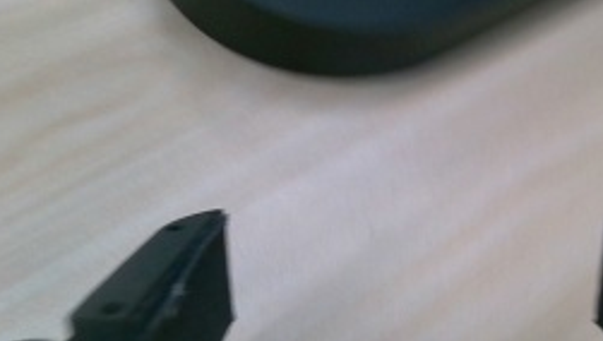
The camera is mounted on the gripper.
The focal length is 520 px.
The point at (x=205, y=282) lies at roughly 0.09 meters from the camera.
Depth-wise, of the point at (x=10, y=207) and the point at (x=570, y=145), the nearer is the point at (x=10, y=207).
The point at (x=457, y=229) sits 0.17 meters from the camera.
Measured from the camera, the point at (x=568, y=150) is 0.19 meters away.
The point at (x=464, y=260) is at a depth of 0.17 meters.
